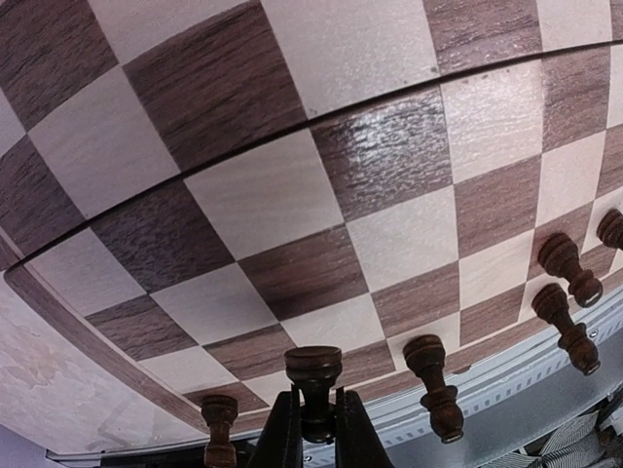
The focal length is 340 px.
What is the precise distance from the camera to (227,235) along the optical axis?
8.5 cm

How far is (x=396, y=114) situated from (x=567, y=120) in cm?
5.5

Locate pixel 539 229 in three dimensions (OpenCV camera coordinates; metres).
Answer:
(0.079, -0.002, 0.101)

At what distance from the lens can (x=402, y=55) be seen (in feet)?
0.208

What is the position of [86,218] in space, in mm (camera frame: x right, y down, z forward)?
(-59, -4, 76)

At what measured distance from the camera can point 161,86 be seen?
2.39 inches

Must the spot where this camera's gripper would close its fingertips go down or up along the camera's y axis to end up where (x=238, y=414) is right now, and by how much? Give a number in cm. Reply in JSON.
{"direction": "down", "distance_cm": 3.2}

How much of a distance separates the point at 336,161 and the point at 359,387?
0.375ft

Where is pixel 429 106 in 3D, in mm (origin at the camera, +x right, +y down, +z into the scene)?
(26, -29, 71)

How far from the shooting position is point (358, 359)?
0.132 metres

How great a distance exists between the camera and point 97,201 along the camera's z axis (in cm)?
7.4

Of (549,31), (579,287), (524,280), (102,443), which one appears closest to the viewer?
(549,31)

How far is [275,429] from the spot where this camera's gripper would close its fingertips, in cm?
2.6

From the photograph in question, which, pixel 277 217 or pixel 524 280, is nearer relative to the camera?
pixel 277 217

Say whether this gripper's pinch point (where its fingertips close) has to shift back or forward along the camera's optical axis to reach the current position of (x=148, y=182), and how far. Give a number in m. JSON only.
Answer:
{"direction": "back", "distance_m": 0.021}

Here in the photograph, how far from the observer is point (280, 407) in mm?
81

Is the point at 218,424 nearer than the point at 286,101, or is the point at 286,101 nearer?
the point at 286,101

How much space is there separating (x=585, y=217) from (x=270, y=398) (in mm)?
153

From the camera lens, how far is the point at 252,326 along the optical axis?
0.109m

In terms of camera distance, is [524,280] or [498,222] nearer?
[498,222]

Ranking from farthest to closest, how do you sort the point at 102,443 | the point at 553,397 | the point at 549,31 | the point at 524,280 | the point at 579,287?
the point at 553,397, the point at 102,443, the point at 524,280, the point at 579,287, the point at 549,31

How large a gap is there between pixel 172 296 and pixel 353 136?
0.225 feet

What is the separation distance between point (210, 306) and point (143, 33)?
7.7 cm

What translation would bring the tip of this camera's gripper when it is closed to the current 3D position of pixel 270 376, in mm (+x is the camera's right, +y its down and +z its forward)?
(-18, 7, 37)

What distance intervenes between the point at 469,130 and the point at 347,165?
1.26 inches

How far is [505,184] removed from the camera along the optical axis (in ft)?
0.286

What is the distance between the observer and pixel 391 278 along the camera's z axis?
104mm
